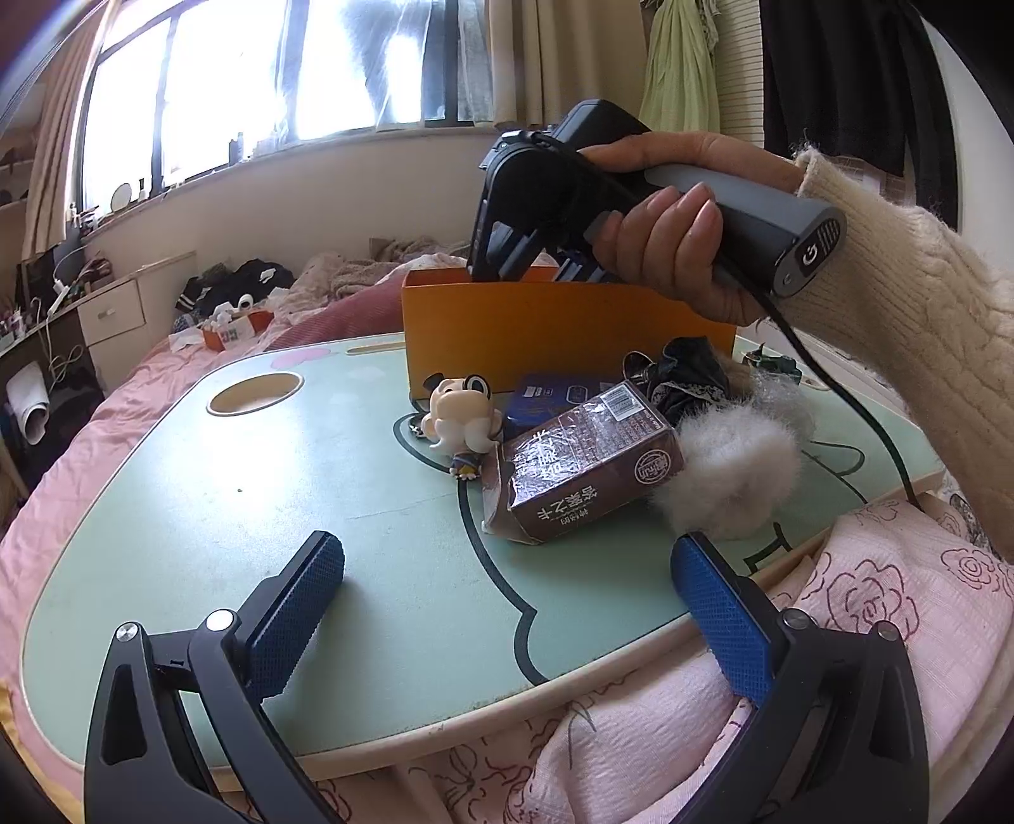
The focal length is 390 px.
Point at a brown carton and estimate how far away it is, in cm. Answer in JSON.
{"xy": [593, 459], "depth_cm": 11.8}
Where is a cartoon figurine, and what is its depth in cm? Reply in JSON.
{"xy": [462, 419], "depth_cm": 14.9}
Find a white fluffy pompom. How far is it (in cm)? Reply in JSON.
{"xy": [741, 456], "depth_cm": 10.8}
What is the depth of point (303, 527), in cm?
12.9
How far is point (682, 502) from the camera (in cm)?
11.5
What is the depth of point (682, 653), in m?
0.087
